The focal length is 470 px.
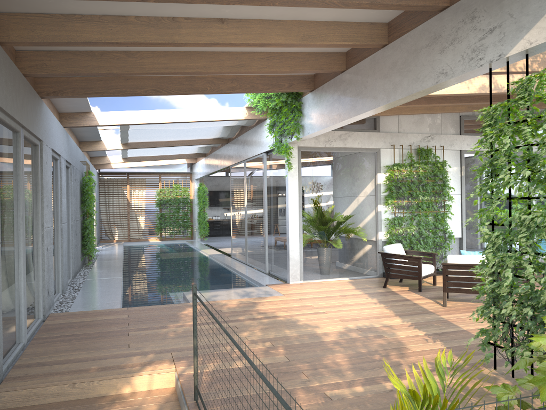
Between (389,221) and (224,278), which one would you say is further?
(224,278)

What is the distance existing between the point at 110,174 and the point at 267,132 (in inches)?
532

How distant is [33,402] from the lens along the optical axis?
411 centimetres

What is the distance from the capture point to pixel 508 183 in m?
3.89

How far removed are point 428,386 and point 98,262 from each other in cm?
1289

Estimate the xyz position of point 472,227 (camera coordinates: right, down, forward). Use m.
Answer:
(4.42, 0.49, 10.46)

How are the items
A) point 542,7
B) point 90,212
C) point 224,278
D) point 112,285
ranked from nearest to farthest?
point 542,7, point 112,285, point 224,278, point 90,212

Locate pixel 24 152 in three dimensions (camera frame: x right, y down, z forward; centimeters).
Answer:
(-300, -63, 570)

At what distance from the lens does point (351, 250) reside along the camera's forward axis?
9.57m

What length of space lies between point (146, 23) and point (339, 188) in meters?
5.58

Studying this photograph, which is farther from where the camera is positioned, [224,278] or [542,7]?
[224,278]

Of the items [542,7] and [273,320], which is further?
[273,320]

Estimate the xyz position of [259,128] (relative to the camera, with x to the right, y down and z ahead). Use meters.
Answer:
(-0.30, -1.75, 10.92)

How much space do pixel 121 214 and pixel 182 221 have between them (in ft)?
8.75

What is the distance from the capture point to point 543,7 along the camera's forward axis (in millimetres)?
3531

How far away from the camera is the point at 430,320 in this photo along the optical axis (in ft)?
20.1

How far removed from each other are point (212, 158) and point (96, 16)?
12.2m

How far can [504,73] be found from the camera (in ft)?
21.0

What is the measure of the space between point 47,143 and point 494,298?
6.20 meters

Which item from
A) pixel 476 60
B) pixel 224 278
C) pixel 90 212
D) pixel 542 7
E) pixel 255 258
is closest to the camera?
pixel 542 7

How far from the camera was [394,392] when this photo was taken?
12.5ft

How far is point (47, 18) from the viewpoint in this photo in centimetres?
453

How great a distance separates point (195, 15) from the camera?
16.1ft
